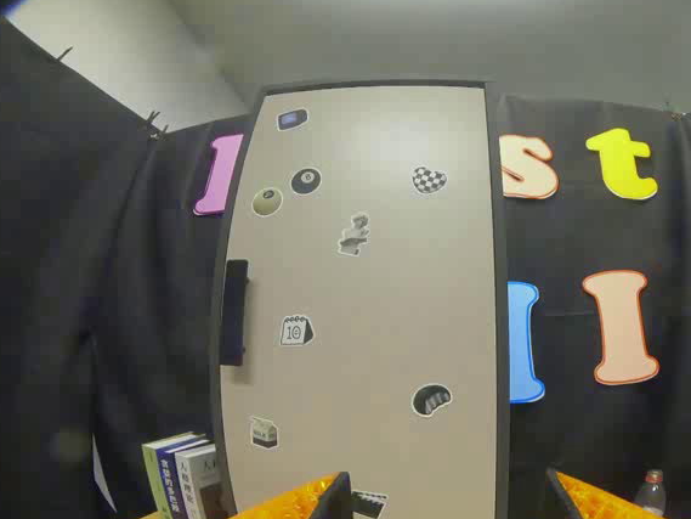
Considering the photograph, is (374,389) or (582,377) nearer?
(374,389)

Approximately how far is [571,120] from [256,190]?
947mm

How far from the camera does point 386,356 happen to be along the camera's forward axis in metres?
0.45

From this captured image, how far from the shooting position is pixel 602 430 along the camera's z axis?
705 millimetres

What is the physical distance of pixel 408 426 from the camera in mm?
420

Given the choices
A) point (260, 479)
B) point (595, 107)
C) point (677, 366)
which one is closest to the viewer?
point (260, 479)

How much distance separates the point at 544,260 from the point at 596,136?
18.73 inches

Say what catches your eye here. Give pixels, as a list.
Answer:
- pale wall [108, 40]

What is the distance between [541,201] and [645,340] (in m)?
0.49

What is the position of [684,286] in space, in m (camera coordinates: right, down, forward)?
(0.788, 0.040, 0.691)

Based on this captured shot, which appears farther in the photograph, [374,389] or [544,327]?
[544,327]

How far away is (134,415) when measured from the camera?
0.97m

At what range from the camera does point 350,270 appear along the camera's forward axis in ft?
1.59

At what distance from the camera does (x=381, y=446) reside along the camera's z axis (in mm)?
420

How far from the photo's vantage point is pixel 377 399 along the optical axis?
1.431 ft

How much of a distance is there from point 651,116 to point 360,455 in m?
1.24

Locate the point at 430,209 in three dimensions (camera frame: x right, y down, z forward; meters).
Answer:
(0.102, -0.072, 0.485)

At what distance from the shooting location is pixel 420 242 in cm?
47.5
